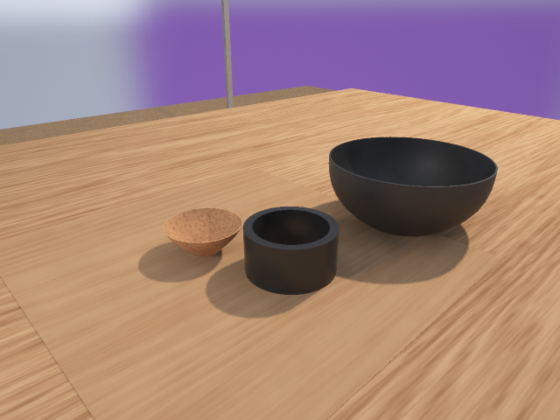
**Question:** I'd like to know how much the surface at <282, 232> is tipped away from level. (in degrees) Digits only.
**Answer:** 90

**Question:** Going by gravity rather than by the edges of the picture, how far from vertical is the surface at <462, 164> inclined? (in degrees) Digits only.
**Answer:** 9

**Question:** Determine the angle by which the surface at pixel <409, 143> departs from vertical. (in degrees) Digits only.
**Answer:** 2

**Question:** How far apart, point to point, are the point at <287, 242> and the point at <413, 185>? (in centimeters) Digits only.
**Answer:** 14.5

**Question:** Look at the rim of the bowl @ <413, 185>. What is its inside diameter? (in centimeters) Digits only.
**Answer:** 18.8

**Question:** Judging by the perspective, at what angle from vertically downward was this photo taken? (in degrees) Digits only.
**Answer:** 65

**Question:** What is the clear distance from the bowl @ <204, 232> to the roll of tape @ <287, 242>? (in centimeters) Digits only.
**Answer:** 1.1

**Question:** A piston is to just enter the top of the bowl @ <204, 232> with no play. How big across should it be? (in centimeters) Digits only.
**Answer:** 8.1

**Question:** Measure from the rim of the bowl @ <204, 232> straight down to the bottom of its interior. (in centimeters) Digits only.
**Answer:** 3.0

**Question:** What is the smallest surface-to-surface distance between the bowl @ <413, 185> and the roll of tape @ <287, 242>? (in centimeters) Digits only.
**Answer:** 4.6

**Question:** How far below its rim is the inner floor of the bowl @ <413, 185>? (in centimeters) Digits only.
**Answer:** 7.7

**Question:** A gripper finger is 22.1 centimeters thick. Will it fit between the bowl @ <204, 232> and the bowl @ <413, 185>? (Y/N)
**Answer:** N

